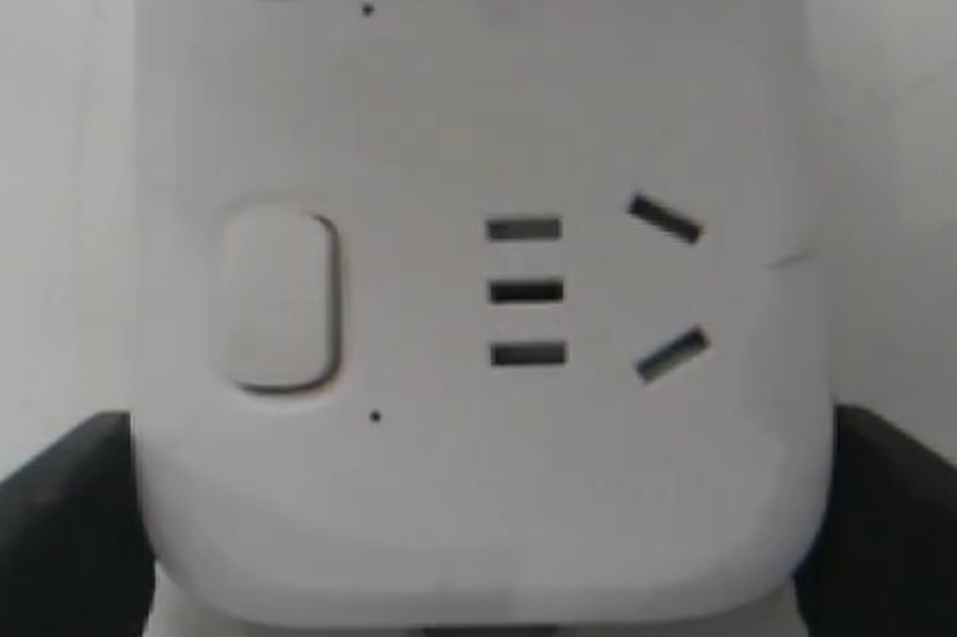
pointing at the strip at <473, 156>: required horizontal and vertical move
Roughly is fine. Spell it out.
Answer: one millimetre to the left / forty-two millimetres up
